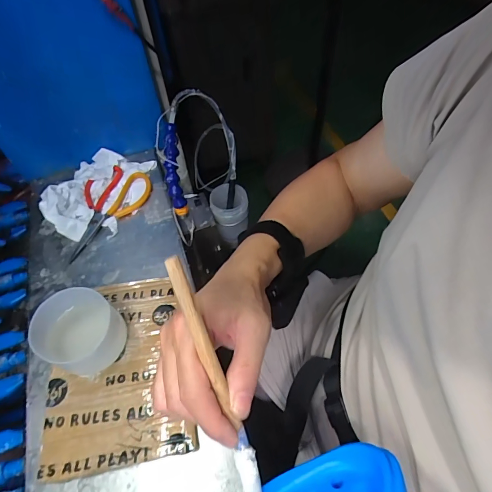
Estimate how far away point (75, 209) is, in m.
0.590
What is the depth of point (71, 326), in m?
0.390
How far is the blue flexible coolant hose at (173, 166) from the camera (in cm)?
56.5
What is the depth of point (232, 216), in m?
0.669
